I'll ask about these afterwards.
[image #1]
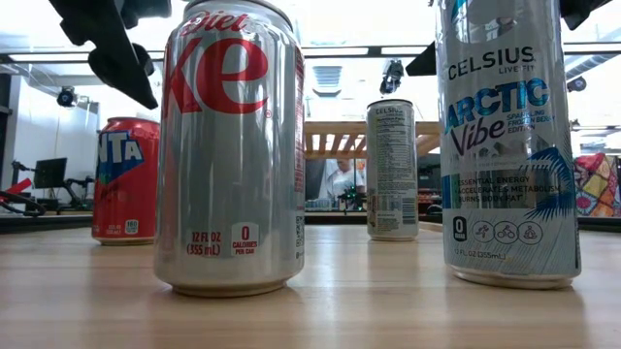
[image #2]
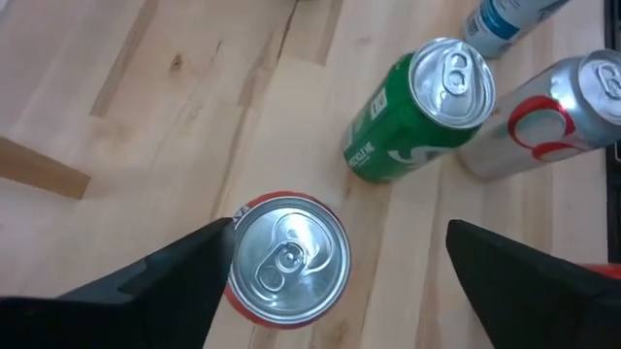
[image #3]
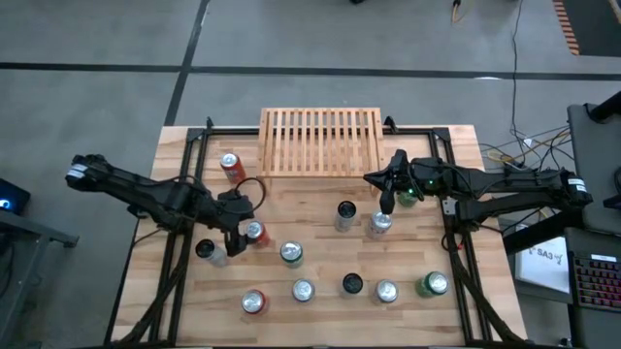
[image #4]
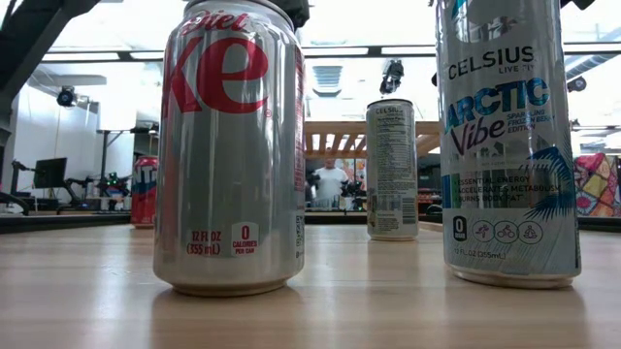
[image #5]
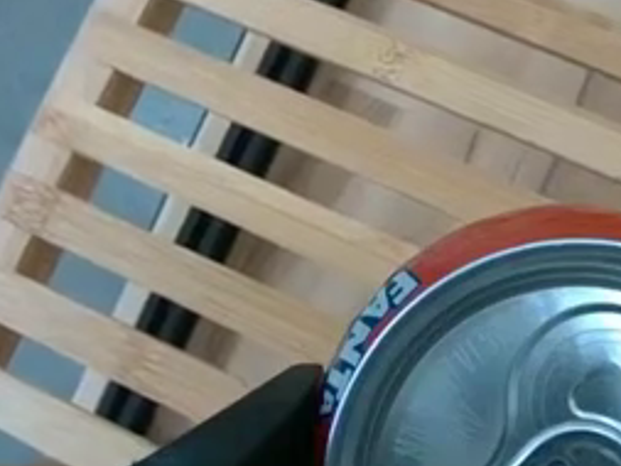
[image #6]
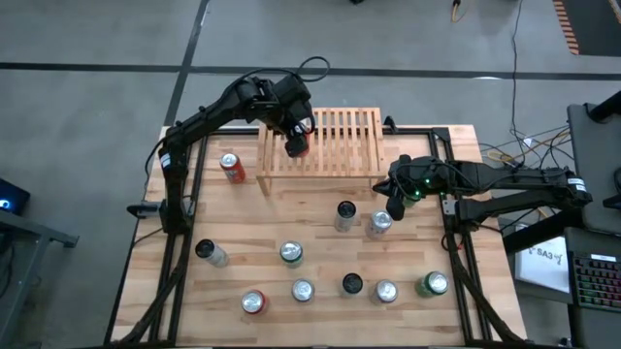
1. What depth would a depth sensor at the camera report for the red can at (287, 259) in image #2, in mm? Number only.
135
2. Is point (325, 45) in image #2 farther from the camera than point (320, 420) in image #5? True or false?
true
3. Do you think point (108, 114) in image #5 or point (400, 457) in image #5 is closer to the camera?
point (400, 457) in image #5
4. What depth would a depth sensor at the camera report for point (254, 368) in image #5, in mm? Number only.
228
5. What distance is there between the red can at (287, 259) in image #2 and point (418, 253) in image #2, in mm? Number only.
174
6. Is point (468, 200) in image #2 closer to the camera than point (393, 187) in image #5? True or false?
false
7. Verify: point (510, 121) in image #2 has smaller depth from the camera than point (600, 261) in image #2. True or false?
true
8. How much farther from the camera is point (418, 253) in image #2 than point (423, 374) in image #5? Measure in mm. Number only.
188
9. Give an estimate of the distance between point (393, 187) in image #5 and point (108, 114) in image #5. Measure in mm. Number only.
86
